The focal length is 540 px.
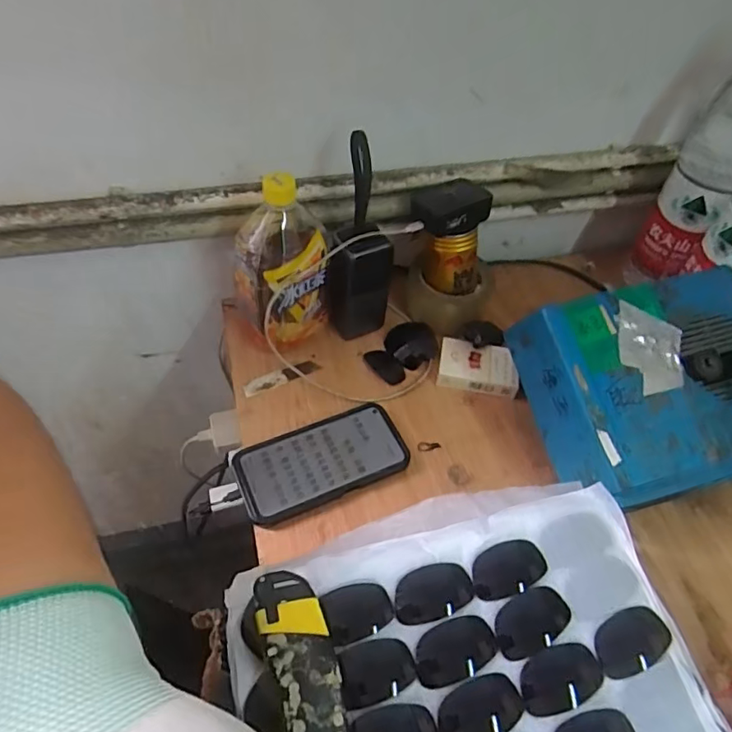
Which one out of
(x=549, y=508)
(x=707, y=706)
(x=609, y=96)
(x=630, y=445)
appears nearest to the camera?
(x=707, y=706)

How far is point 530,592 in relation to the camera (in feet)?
1.22

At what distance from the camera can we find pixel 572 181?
0.68 meters

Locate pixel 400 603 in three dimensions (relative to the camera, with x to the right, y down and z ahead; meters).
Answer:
(0.025, 0.167, 0.384)

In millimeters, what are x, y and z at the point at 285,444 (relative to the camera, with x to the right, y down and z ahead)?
(-80, 79, 545)

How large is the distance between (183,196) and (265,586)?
394 millimetres

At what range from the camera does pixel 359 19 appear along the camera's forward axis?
1.323ft

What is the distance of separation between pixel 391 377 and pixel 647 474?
11.10 inches

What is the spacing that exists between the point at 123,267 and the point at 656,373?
1.876 ft

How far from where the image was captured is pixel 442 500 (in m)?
0.42

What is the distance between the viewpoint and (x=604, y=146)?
2.269 ft

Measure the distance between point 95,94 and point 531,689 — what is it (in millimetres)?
585

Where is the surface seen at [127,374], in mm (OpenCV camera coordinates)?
(-338, 12, 773)

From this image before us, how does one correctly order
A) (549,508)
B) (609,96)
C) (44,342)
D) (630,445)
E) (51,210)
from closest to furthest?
(549,508) → (630,445) → (51,210) → (609,96) → (44,342)

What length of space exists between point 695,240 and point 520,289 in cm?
21.1

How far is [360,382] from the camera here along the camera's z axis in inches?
24.82

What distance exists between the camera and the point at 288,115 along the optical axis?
531 millimetres

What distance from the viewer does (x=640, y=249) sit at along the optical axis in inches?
28.37

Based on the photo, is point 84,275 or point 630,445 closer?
point 630,445

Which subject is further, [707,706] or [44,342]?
[44,342]

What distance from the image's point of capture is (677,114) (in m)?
0.68

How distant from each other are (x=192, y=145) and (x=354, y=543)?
0.42m
